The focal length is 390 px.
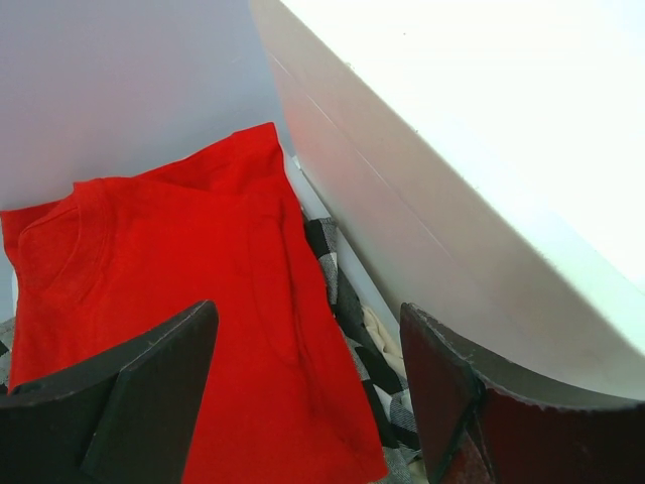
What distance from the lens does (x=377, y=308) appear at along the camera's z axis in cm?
28.4

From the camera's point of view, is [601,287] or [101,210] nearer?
[601,287]

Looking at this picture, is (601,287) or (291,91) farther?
(291,91)

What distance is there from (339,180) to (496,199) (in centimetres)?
14.1

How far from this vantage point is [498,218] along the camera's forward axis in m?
0.115

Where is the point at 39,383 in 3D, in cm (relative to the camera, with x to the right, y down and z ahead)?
(-5.5, 2.6, 7.4)

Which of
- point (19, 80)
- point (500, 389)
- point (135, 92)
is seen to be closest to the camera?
point (500, 389)

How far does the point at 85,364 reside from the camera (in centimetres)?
8.6

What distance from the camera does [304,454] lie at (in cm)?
20.7

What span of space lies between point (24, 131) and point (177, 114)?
0.115 metres

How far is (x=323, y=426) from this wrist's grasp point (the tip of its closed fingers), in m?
0.098

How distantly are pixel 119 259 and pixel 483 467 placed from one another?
0.331 meters

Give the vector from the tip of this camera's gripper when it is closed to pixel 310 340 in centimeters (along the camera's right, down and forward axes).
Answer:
(-0.4, 3.8, 11.0)

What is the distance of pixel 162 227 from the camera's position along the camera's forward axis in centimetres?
33.8

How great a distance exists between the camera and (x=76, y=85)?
0.285m

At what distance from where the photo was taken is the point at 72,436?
0.063 metres

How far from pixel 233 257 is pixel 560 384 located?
267 mm

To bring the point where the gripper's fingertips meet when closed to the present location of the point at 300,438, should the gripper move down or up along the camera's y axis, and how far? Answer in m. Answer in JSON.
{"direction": "down", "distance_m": 0.080}

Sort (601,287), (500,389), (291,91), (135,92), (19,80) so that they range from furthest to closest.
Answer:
(135,92) → (19,80) → (291,91) → (601,287) → (500,389)

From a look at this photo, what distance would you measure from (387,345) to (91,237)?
258 millimetres

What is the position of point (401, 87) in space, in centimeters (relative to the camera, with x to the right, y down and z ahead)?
(2.7, -5.8, 14.3)

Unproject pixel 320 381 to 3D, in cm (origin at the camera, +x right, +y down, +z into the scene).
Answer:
(-0.5, 8.3, 23.8)

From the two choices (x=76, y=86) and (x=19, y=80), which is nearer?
(x=19, y=80)

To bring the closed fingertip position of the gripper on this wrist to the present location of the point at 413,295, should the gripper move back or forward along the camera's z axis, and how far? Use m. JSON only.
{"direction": "forward", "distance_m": 0.082}

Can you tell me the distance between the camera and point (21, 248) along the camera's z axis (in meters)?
0.314

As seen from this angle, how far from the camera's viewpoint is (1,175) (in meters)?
0.297

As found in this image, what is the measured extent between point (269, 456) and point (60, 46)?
0.971 ft
